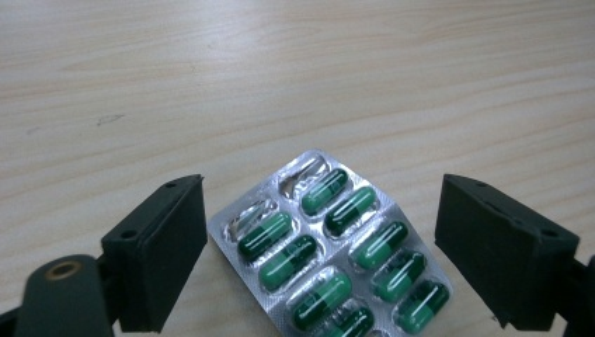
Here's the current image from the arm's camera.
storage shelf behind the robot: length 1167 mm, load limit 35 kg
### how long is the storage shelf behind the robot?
1167 mm

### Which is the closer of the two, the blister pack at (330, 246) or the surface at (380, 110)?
The blister pack at (330, 246), it seems.

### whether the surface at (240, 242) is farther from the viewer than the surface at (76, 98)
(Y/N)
N

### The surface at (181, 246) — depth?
About 7.6 centimetres.

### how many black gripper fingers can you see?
two fingers

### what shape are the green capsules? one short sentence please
they're oblong with rounded ends.

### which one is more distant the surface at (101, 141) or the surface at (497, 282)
The surface at (101, 141) is further.

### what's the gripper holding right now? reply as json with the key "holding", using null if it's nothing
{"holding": null}

